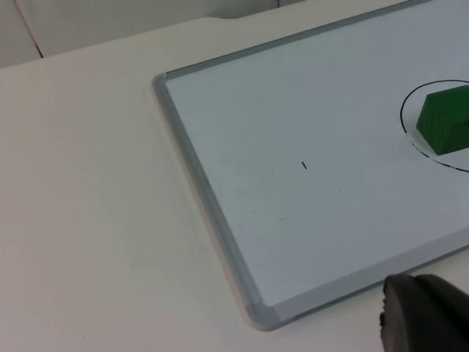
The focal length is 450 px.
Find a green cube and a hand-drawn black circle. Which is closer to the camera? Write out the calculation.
Green cube: at (443, 120), depth ≈ 47.0 cm
Hand-drawn black circle: at (443, 81), depth ≈ 57.4 cm
Compare the depths: 47.0 < 57.4
Closer to the camera: green cube
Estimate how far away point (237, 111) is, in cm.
56.7
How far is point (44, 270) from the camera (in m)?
0.442
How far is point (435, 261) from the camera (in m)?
0.417
